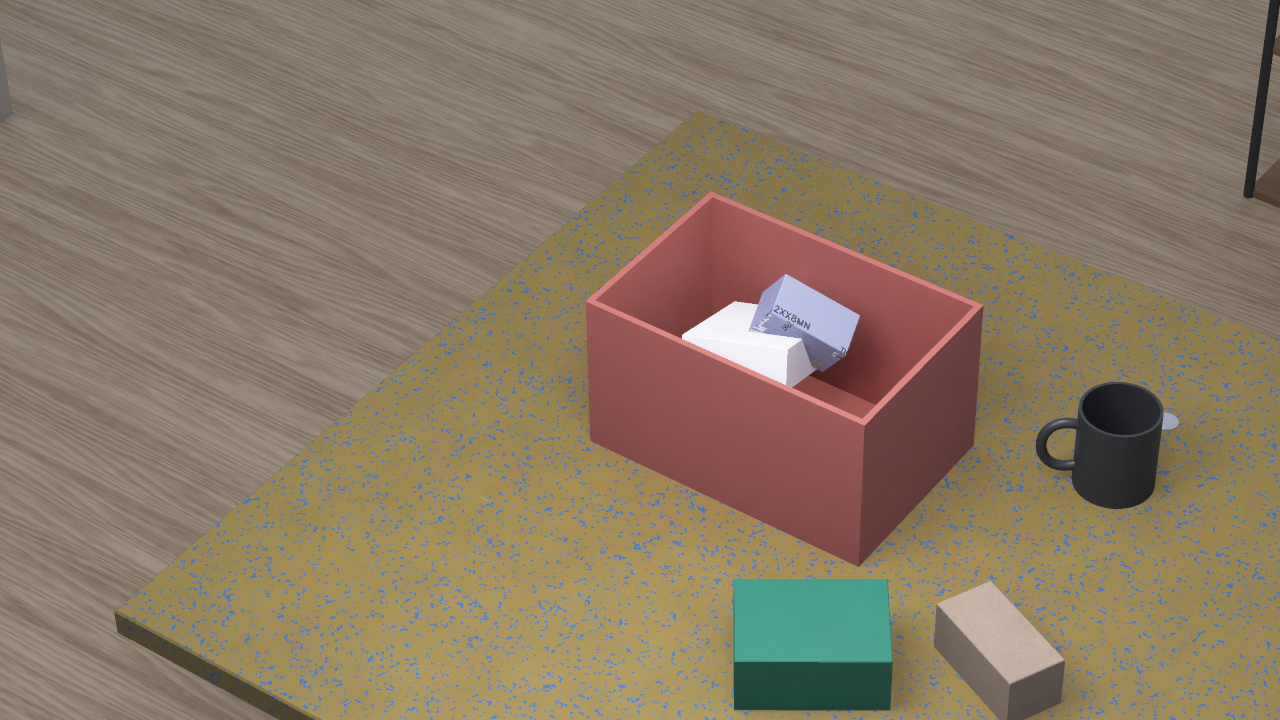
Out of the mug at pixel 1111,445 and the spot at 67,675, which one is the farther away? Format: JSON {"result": "spot at 67,675"}
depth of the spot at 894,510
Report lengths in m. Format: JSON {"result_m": 2.85}
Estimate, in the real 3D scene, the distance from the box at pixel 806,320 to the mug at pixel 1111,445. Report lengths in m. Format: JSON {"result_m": 0.30}
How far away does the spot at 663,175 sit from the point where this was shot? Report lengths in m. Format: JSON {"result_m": 3.29}
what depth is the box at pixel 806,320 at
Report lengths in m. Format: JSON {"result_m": 2.86}
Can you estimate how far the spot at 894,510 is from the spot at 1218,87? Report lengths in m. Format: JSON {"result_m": 1.86}
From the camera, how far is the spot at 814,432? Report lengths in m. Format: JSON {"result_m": 2.77}
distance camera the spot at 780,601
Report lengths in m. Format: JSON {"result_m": 2.72}
